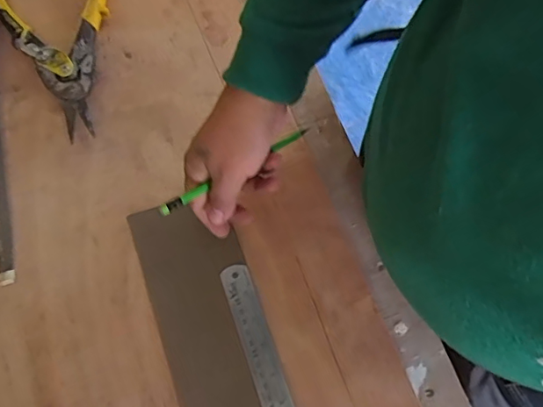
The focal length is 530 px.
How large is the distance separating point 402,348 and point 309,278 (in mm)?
111

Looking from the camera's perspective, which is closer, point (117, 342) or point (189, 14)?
point (117, 342)

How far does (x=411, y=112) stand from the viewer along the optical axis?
30.6 centimetres

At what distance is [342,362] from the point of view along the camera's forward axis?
1.618 ft

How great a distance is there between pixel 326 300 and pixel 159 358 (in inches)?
6.53

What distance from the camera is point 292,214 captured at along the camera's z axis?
53.4 centimetres

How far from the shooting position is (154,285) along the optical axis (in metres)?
0.501

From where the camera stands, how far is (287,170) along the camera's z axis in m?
0.548

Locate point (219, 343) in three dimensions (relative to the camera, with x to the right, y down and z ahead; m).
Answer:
(-0.050, 0.133, 0.503)

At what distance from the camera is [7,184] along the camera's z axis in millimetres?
531

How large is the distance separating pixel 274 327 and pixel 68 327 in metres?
0.193

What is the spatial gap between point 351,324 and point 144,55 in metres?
0.367

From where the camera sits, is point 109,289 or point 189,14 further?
point 189,14

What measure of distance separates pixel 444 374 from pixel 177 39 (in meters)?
0.449

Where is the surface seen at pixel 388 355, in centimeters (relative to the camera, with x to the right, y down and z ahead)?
(10.9, 14.2, 49.5)

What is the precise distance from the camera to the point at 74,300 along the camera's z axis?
0.500 metres

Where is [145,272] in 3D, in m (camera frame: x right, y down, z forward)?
(-0.120, 0.066, 0.501)

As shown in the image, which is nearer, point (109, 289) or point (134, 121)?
point (109, 289)

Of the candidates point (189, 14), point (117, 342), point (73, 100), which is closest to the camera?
point (117, 342)

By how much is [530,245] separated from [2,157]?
502 millimetres

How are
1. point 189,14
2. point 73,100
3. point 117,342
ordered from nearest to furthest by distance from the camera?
point 117,342 → point 73,100 → point 189,14

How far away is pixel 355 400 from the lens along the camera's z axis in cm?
48.2

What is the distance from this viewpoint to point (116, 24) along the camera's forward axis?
0.589 meters
